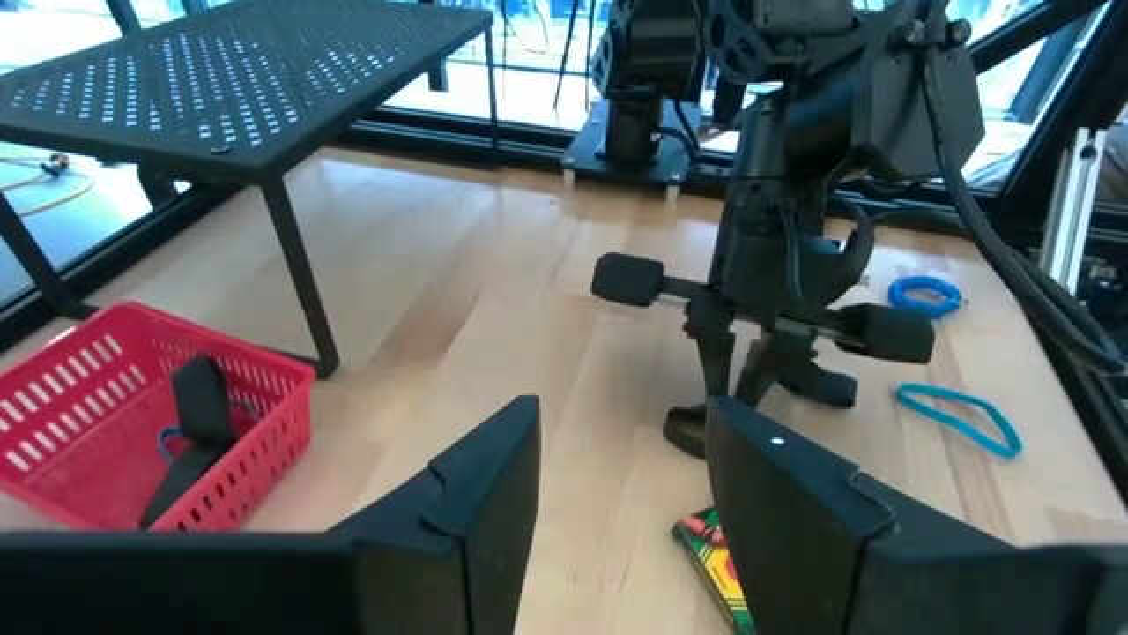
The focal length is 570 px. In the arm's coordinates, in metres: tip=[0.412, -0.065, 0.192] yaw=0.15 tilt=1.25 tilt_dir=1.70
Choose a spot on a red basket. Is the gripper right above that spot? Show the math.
Red basket: at (89, 408)
Where the gripper would land: below the picture
Error right in the picture ≈ -0.286 m
Error up in the picture ≈ 0.156 m
Picture right, in the arm's axes = (cos(yaw), sin(yaw)) = (cos(0.15), sin(0.15)) = (0.989, 0.149)
Picture up, in the arm's axes = (-sin(yaw), cos(yaw)) = (-0.149, 0.989)
Move = error right × picture right + error up × picture up = -0.286 × (0.989, 0.149) + 0.156 × (-0.149, 0.989) = (-0.306, 0.112) m
Target = tip + move = (0.412, -0.065) + (-0.306, 0.112) = (0.106, 0.047) m
Distance to move = √((-0.306)² + 0.112²) = 0.326 m
Lined up (within 0.02 m)? 0.326 ≥ 0.02, so no
